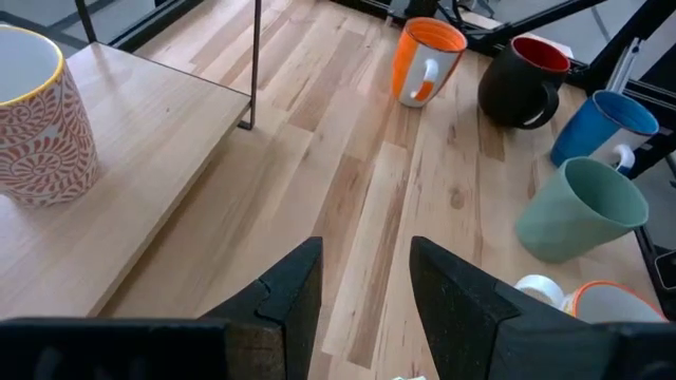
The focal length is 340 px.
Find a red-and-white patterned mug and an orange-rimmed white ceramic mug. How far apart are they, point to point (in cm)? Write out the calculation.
Red-and-white patterned mug: at (48, 151), depth ≈ 22.4 cm
Orange-rimmed white ceramic mug: at (414, 88), depth ≈ 47.2 cm
Offset in the image plane ≈ 31.9 cm
Depth offset = 47.2 - 22.4 = 24.8 cm
Total distance = √(offset in the image plane² + depth offset²) = √(31.9² + 24.8²) = 40.4 cm
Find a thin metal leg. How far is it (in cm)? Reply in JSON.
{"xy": [257, 22], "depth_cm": 31.1}
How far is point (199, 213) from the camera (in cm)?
33.9
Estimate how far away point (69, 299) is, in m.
0.233
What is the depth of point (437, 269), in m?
0.083
